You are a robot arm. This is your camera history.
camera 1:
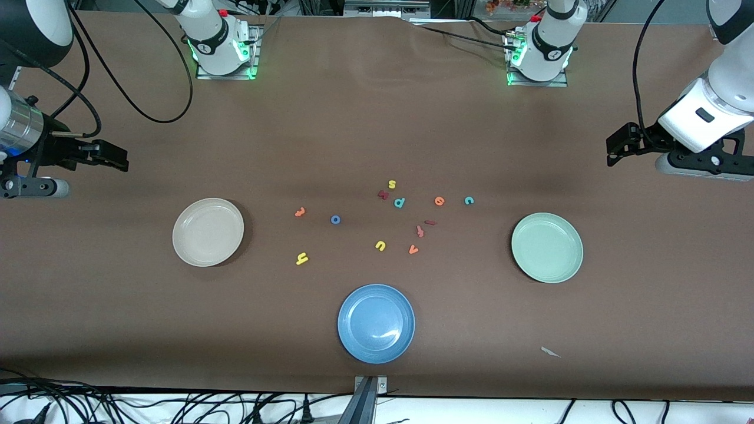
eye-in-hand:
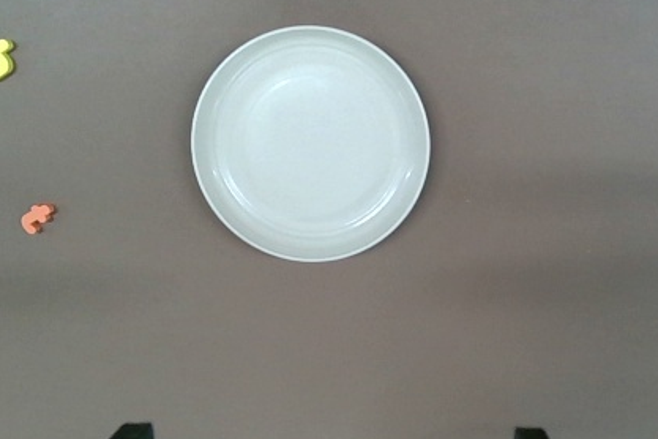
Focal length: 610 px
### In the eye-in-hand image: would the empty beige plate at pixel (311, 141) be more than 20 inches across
No.

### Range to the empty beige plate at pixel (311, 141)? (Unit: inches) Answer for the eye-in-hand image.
20.8 inches.

